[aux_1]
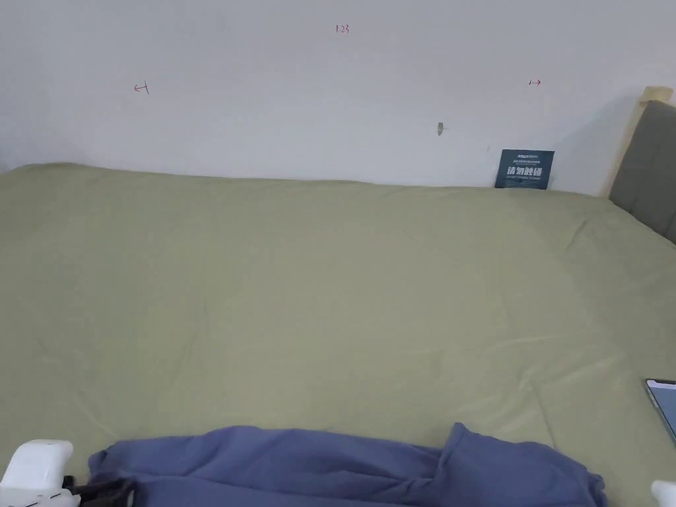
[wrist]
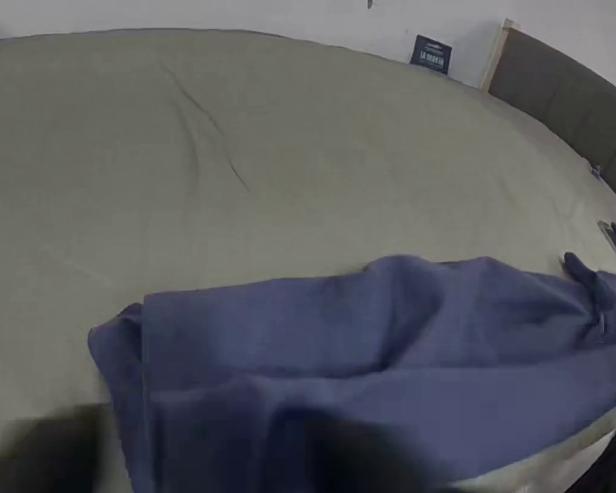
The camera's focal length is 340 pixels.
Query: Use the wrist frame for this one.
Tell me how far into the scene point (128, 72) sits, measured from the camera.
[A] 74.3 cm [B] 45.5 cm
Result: [B] 45.5 cm
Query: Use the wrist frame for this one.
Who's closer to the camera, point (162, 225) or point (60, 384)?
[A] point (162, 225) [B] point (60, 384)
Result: [B] point (60, 384)
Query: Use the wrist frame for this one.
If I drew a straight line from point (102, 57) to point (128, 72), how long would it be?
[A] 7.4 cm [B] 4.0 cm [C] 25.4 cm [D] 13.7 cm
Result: [D] 13.7 cm
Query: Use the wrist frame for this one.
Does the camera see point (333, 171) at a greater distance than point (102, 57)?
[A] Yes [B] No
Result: [B] No
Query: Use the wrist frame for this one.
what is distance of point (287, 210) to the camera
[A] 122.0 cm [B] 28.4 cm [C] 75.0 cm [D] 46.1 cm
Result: [B] 28.4 cm
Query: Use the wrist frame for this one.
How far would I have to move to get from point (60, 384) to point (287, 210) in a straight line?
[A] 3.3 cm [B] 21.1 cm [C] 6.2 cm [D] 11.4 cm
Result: [B] 21.1 cm
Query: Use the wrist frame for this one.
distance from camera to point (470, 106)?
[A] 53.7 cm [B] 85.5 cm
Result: [B] 85.5 cm
